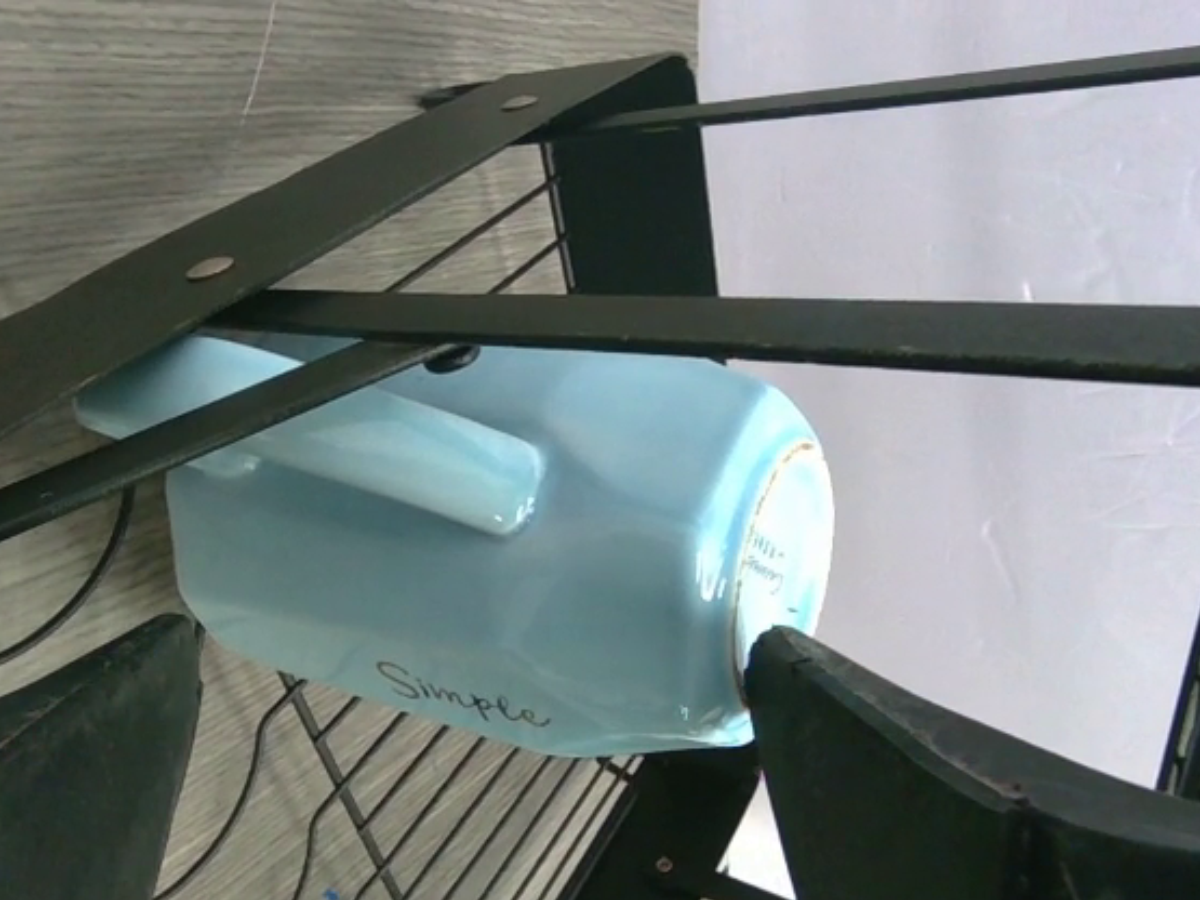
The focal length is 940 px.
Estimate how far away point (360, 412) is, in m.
0.132
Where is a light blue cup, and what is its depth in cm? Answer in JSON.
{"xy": [491, 585], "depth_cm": 14.2}
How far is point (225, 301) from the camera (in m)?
0.134
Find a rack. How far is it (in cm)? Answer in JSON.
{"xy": [16, 412], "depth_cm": 11.4}
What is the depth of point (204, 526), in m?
0.167
